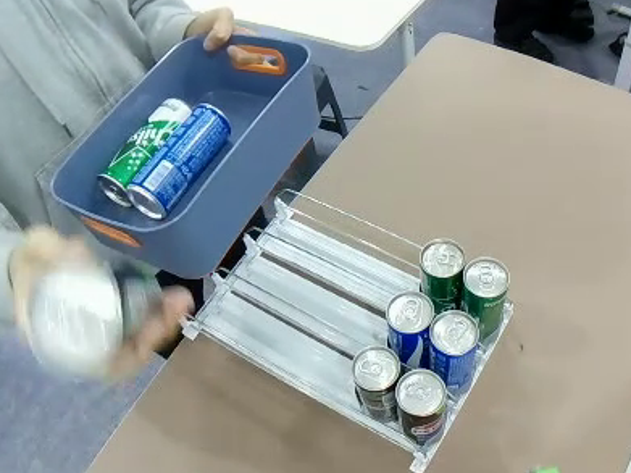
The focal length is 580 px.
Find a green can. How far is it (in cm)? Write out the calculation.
Location: (488, 278)
Edges: (464, 297), (504, 299)
Size in pixels = √((504 − 464)² + (299 − 297)²) = 40 px
True size ≈ 4.4 cm
Depth = focal length × true size ÷ size in pixels = 580 × 4.4 ÷ 40 = 63.8 cm
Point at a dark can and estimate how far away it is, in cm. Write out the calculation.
Location: (441, 262)
Edges: (422, 276), (462, 276)
Size in pixels = 462 − 422 = 40 px
True size ≈ 4.5 cm
Depth = focal length × true size ÷ size in pixels = 580 × 4.5 ÷ 40 = 65.2 cm
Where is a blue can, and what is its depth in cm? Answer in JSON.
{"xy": [197, 141], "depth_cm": 61.2}
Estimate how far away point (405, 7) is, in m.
1.14
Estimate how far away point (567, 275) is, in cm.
78.3
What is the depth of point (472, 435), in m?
0.69
